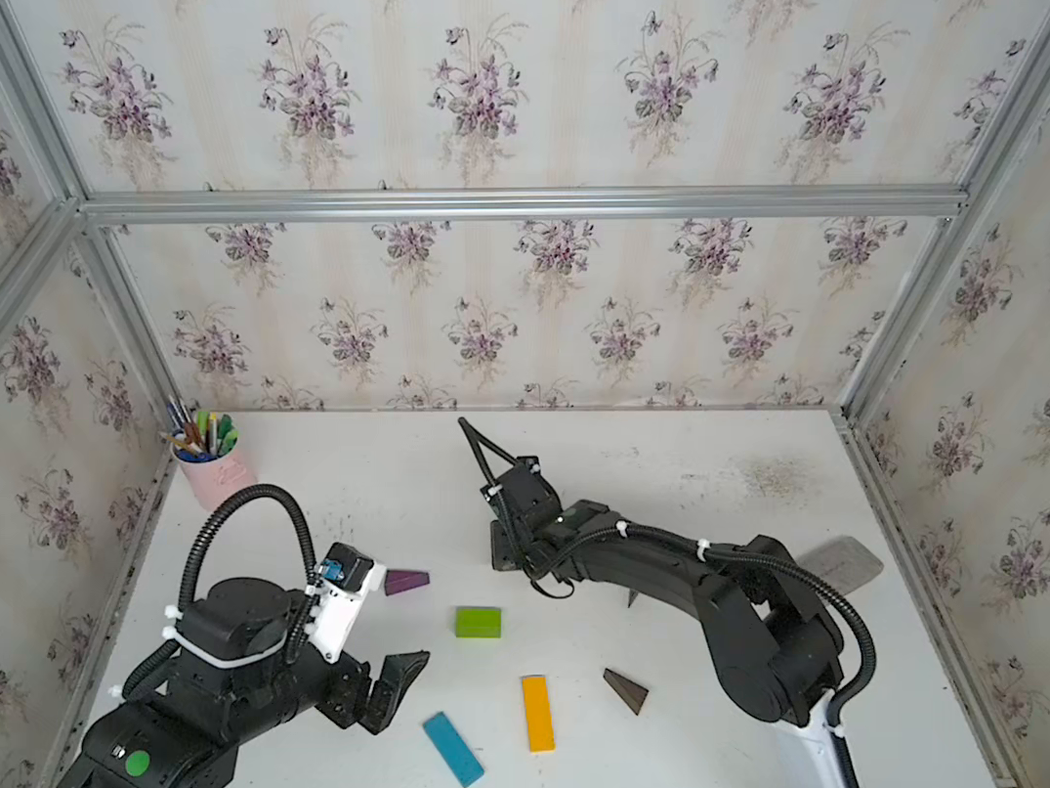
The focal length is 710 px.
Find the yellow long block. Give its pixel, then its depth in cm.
(533, 688), 90.7 cm
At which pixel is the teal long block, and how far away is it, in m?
(439, 726), 0.871 m
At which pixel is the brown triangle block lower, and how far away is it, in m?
(634, 695), 0.882 m
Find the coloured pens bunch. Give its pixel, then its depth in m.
(195, 436), 1.041 m
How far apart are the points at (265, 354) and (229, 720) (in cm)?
79.1
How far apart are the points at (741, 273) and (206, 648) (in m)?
0.93
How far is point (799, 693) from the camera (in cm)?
56.5
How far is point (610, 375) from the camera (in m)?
1.22
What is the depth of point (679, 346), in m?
1.18
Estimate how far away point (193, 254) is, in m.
1.03
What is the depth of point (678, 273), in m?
1.09
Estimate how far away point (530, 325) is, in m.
1.15
